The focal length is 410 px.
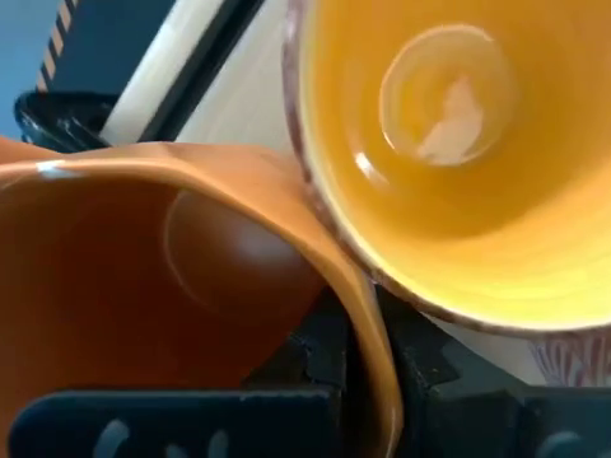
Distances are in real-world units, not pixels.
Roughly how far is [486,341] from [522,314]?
0.11m

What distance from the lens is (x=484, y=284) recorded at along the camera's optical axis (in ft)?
0.27

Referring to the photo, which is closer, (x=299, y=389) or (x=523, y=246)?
(x=299, y=389)

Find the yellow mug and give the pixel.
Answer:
(499, 152)

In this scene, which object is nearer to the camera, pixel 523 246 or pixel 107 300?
pixel 523 246

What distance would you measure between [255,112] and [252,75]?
1.4 centimetres

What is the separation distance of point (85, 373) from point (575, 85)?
0.16 m

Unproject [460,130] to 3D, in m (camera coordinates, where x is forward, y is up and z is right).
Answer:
(0.135, 0.033, 0.052)

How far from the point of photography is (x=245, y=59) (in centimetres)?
16.0

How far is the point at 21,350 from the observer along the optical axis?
0.11 meters

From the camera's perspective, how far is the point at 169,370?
0.451 feet

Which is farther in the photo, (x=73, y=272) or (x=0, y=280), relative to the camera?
(x=73, y=272)

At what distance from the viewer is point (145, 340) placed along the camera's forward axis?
0.14m

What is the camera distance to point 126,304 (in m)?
0.14

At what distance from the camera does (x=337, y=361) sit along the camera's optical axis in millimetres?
65

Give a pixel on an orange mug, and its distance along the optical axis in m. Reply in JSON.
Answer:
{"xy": [105, 293], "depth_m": 0.136}

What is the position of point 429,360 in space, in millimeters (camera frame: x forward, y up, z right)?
(65, -21, 20)

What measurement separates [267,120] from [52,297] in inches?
3.79

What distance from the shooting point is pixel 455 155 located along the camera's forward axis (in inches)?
5.34
